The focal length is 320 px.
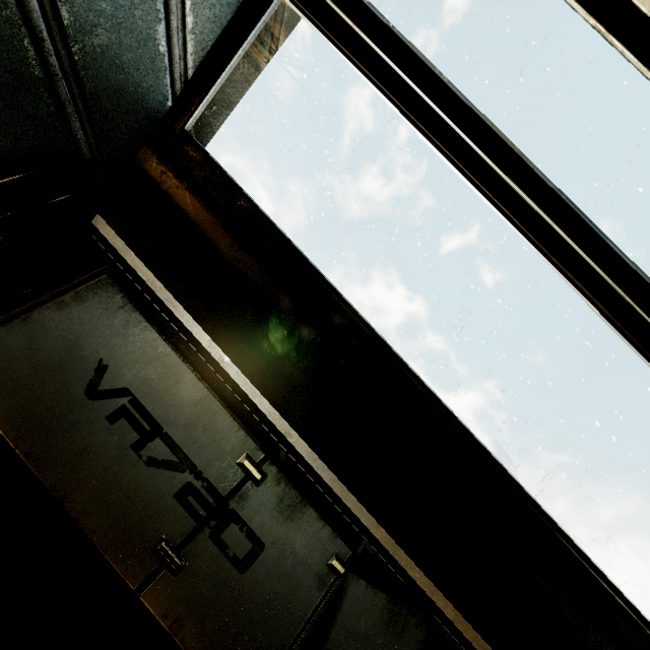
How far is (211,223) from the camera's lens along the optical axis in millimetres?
1306

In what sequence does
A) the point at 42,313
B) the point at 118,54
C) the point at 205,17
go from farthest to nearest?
the point at 42,313 → the point at 205,17 → the point at 118,54

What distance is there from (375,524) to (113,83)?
73.2 inches

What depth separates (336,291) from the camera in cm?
123

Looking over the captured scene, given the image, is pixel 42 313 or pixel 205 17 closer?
pixel 205 17

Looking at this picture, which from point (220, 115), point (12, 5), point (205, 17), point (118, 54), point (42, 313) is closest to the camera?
point (12, 5)

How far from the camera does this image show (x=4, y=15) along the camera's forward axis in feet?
2.56

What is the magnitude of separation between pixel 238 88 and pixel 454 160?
40.4 inches

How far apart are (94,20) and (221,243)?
0.69 m

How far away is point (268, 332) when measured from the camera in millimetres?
1315

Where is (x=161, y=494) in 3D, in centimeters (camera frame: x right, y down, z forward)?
(-59, 61, 117)

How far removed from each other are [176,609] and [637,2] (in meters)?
2.03

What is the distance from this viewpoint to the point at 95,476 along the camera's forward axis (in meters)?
1.13

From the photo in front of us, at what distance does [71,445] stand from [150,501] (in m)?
0.34

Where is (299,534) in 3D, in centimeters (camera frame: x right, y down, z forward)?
(-10, 82, 127)

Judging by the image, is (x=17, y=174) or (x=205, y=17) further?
(x=205, y=17)

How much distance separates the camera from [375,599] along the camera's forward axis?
1.26 m

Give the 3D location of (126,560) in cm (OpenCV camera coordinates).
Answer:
(-66, 78, 107)

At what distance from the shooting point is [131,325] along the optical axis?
1.35 m

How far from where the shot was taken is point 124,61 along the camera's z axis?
1.04 m

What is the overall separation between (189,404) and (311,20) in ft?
4.82

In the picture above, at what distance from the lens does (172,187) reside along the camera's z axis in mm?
1321

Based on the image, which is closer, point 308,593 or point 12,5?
point 12,5
